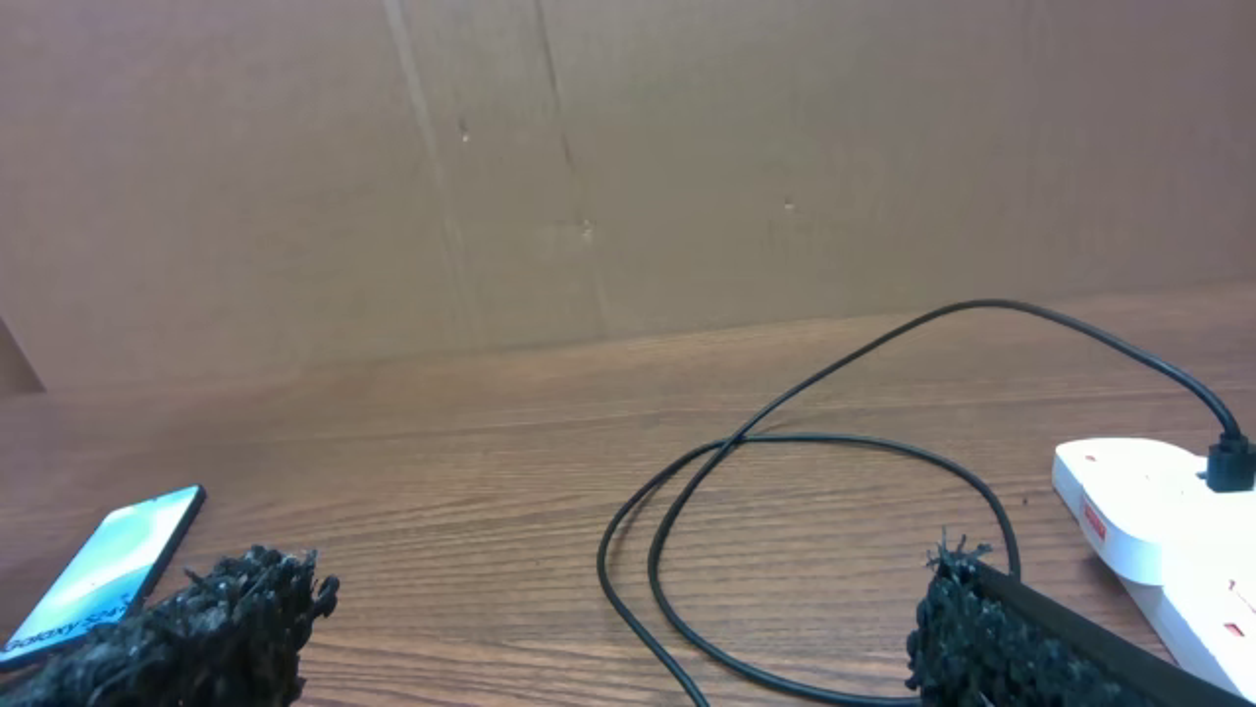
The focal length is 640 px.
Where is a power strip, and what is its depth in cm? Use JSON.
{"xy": [1166, 529], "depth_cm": 25.6}
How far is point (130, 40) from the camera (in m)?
0.63
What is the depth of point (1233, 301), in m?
0.50
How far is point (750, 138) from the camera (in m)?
0.56
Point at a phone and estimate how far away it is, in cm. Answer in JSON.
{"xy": [103, 588], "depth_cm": 42.3}
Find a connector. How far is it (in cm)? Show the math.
Pixel: (1231, 454)
Endpoints: (1230, 436), (1230, 491)
Apparent span = 491 − 436 = 55 px
Actual span ≈ 2.3 cm
Depth = focal length × actual span ÷ apparent span = 640 × 2.3 ÷ 55 = 26.8 cm
